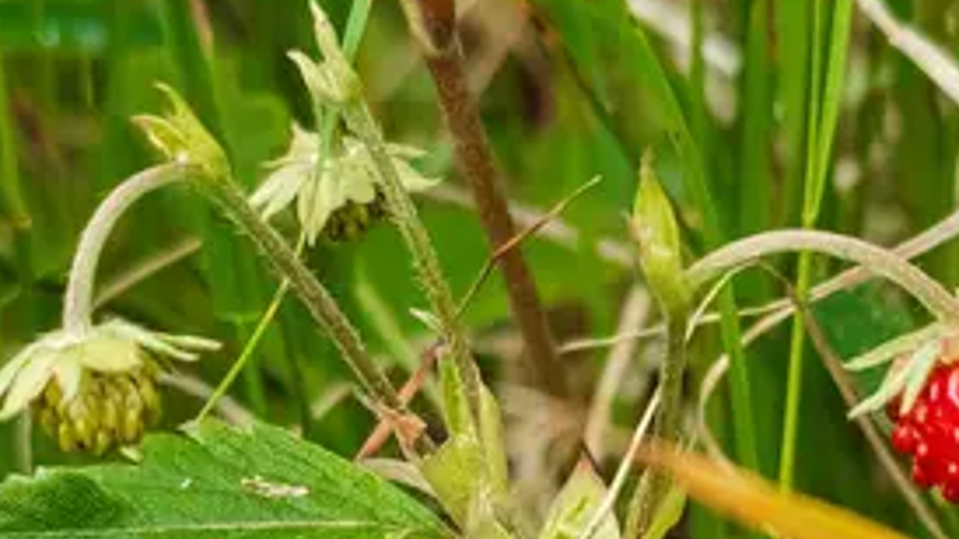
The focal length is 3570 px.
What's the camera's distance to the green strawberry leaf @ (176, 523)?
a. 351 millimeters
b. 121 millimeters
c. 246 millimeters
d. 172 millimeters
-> d. 172 millimeters
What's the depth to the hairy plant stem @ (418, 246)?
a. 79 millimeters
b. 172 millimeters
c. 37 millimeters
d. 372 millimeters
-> b. 172 millimeters
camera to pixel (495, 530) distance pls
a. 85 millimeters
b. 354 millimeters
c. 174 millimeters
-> c. 174 millimeters
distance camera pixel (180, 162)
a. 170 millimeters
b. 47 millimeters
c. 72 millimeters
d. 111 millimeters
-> a. 170 millimeters
